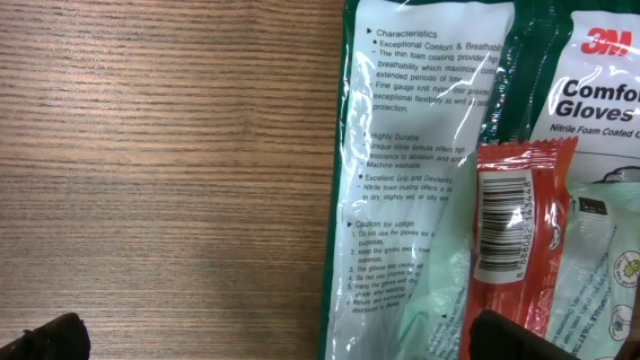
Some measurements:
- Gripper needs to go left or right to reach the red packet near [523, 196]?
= right
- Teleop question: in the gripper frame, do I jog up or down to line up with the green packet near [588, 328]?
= down
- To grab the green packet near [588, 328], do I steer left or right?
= right
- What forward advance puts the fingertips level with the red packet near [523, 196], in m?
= 0.020
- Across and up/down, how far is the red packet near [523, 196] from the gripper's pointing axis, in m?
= right: 0.068, up: 0.030
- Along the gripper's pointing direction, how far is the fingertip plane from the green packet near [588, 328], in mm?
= 24
